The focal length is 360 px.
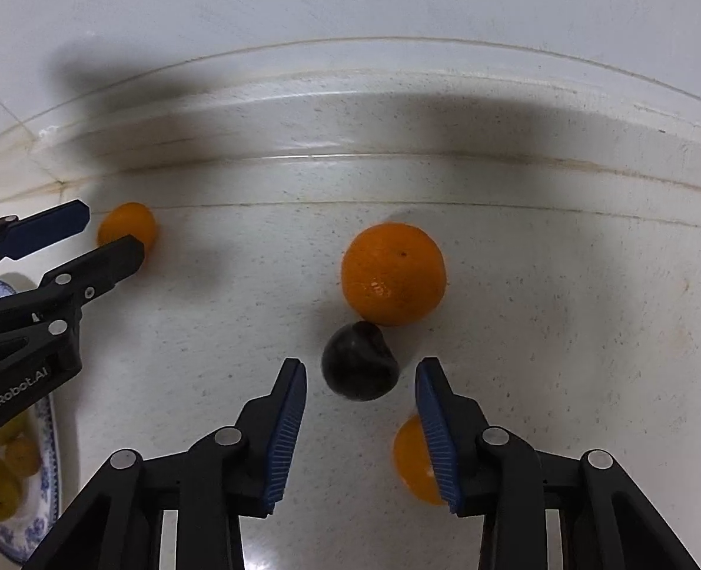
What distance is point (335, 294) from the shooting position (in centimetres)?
16.1

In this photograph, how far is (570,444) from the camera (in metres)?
0.130

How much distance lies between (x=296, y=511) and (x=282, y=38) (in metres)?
0.202

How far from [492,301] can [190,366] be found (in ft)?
0.467

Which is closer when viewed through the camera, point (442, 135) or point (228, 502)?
point (228, 502)

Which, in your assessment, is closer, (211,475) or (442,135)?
(211,475)

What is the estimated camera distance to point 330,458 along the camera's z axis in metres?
0.141

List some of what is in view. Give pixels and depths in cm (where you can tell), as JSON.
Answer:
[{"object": "small orange", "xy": [129, 225], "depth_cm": 15.6}, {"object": "larger orange", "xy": [394, 273], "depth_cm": 12.7}, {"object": "blue-patterned plate", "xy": [46, 460]}, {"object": "dark plum", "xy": [359, 361], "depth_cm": 12.7}]

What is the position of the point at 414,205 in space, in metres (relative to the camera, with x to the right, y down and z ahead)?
(0.031, -0.038, 0.169)

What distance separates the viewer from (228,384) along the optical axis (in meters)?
0.154

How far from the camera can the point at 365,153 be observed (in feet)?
0.583

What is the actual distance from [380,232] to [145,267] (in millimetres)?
131

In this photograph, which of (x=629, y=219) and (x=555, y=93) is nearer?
(x=555, y=93)

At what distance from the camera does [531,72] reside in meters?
0.125

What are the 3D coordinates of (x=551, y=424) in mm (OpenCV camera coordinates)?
(88, 63, 135)

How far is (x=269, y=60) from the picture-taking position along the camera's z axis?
13.5 centimetres

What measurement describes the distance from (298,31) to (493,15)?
7.9 centimetres

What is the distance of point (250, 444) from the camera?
0.259ft
